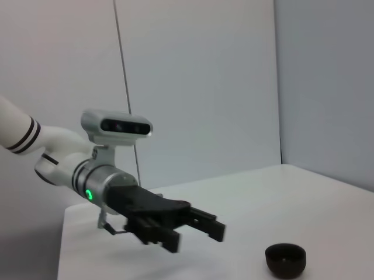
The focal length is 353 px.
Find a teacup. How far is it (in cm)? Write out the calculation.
Pixel: (285, 259)
Endpoints: (265, 261), (305, 261)
Apparent size = 305 - 265 = 40 px
Actual size ≈ 4.8 cm
Depth = focal length · actual size / apparent size = 353 · 4.8 / 40 = 42.4 cm
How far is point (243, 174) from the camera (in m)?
0.93
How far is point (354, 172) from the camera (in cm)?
75.9
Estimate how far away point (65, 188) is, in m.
0.81
